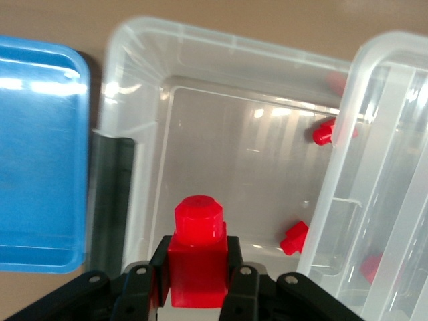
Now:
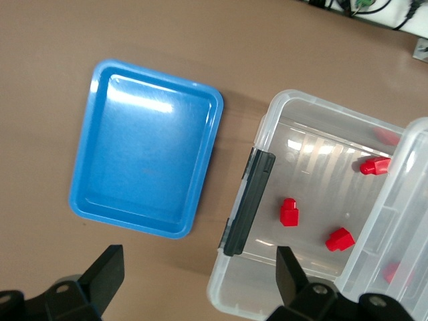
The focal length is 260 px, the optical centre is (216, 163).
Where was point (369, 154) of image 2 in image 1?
[325, 115]
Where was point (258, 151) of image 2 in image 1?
[98, 139]
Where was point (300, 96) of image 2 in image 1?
[154, 27]
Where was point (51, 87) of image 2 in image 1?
out of view
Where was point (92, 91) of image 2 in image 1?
out of view
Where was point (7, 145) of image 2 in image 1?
out of view
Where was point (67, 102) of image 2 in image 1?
out of view
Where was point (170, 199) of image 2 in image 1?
[52, 219]
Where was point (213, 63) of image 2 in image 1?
[66, 7]
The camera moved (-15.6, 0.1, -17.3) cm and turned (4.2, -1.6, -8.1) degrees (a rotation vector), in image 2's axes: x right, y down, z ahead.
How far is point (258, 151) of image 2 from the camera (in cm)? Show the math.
Same point in image 1: (98, 139)
Lens distortion: small
Without the rotation = (98, 139) rotated by (-4.2, 1.6, 8.1) degrees = (110, 143)
Parallax in x = 110 - 258 = -148 px
Pixels from centre = 110 - 216 = -106 px
Depth = (focal length × move right - pixels from centre × move ahead) / parallax = (260 × (-15.6) - (-106) × (-17.3)) / (-148) = (-4056 - 1833.8) / (-148) = -5889.8 / (-148) = 39.8 cm
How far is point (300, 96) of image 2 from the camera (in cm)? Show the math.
Same point in image 1: (154, 27)
Lens distortion: small
Without the rotation = (154, 27) rotated by (-4.2, 1.6, 8.1) degrees = (181, 45)
Parallax in x = 181 - 300 = -119 px
Pixels from centre = 181 - 216 = -35 px
Depth = (focal length × move right - pixels from centre × move ahead) / parallax = (260 × (-15.6) - (-35) × (-17.3)) / (-119) = (-4056 - 605.5) / (-119) = -4661.5 / (-119) = 39.2 cm
